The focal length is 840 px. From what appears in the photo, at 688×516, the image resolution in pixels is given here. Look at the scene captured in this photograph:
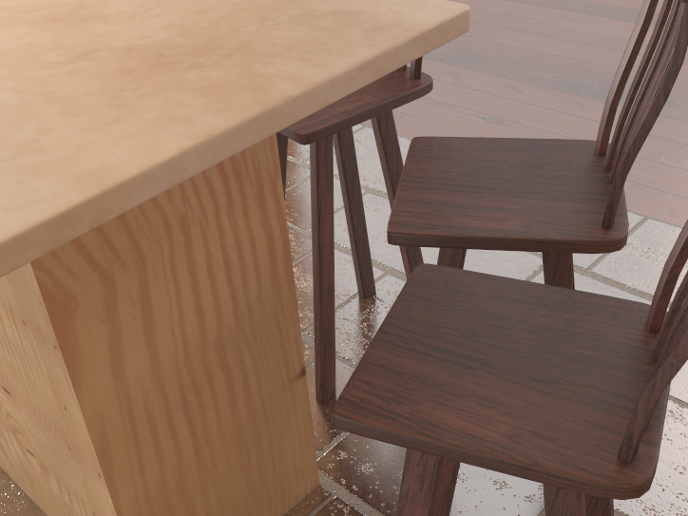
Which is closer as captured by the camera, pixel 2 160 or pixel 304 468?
pixel 2 160

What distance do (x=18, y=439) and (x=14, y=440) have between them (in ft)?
0.14

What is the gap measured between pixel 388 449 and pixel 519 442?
46.1 inches

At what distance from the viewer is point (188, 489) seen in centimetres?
178

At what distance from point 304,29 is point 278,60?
0.40 ft

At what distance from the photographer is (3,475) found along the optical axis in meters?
2.25

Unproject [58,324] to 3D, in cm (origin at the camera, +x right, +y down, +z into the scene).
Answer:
(-48, 11, 137)

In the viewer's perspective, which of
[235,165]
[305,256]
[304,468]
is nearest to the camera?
[235,165]

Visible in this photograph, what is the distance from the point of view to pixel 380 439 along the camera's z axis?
1.17m

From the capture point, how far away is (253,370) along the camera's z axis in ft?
5.91

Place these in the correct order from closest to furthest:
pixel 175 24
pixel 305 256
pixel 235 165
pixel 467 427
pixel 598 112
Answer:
pixel 467 427, pixel 175 24, pixel 235 165, pixel 305 256, pixel 598 112

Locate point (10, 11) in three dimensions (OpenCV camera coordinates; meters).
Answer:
(-0.61, -0.45, 1.52)

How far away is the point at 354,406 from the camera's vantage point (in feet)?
3.92

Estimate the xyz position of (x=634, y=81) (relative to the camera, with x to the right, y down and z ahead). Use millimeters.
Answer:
(533, -325, 1595)

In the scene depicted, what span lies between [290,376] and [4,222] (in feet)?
3.60

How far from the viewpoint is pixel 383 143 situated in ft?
7.20

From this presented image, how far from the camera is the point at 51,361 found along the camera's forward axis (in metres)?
1.46

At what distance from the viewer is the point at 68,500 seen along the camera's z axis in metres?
1.88

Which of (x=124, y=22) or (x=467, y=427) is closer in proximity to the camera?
(x=467, y=427)

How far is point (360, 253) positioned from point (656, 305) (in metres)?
1.48

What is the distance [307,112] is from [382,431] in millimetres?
447

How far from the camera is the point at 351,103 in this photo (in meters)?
2.04
